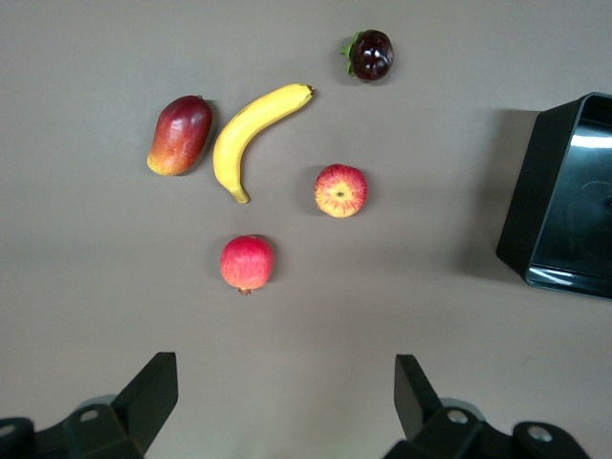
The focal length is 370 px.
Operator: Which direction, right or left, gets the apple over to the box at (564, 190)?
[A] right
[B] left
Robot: A
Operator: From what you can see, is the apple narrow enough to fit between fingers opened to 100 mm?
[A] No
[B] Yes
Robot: B
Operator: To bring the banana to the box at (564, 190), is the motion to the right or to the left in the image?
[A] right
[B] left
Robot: A
